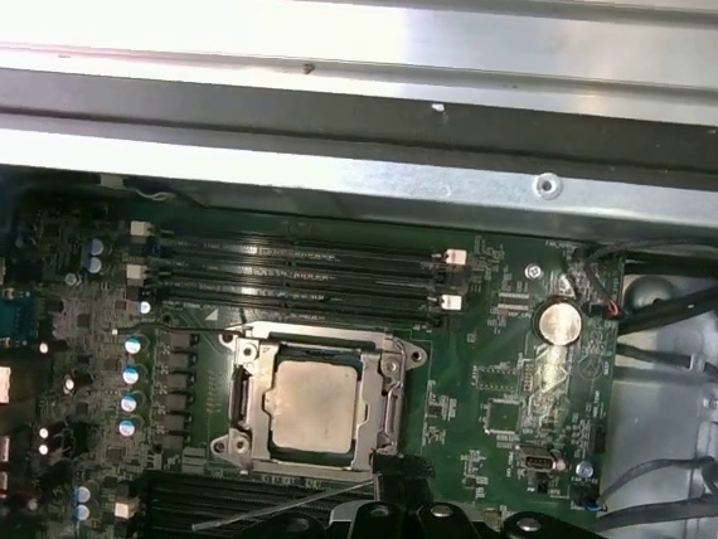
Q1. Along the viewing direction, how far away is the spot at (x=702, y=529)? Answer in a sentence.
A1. From the lens, the spot at (x=702, y=529) is about 24.8 centimetres away.

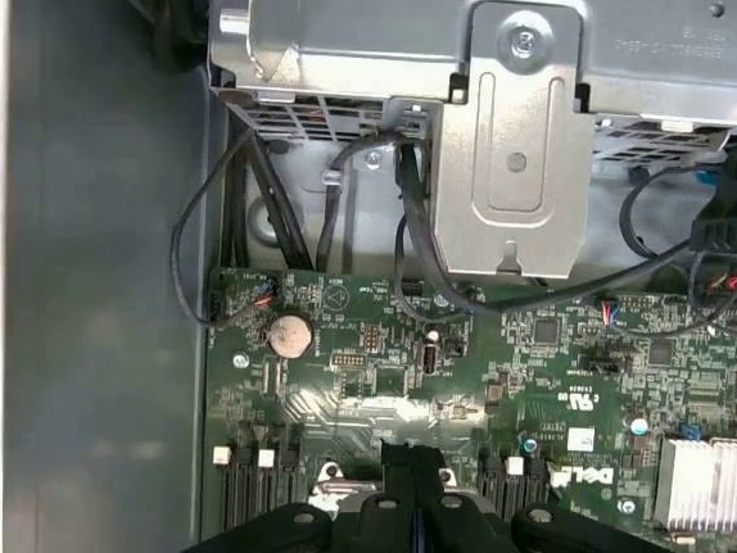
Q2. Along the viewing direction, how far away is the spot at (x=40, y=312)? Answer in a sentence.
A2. From the lens, the spot at (x=40, y=312) is about 11.8 centimetres away.

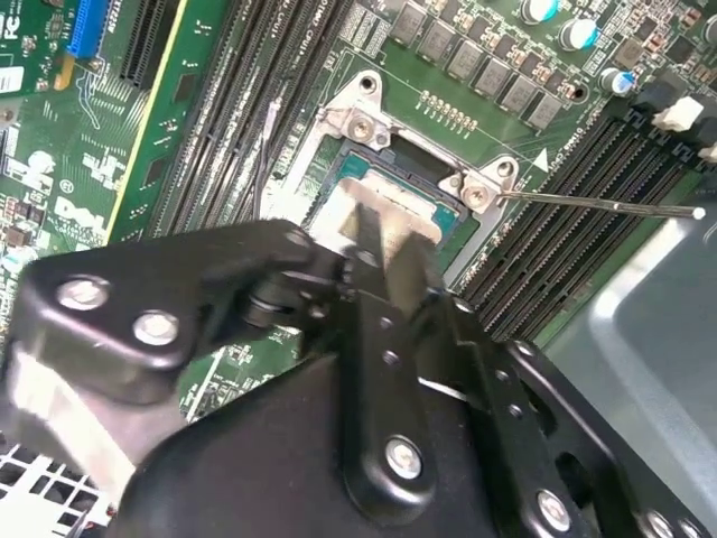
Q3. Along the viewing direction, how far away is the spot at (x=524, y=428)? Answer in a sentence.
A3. From the lens, the spot at (x=524, y=428) is about 8.3 centimetres away.

